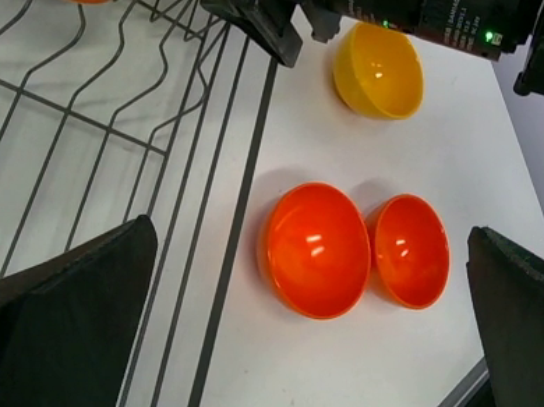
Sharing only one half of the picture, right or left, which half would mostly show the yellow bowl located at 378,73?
right
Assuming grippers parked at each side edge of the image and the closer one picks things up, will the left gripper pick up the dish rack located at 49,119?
yes
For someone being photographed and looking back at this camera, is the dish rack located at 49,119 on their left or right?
right
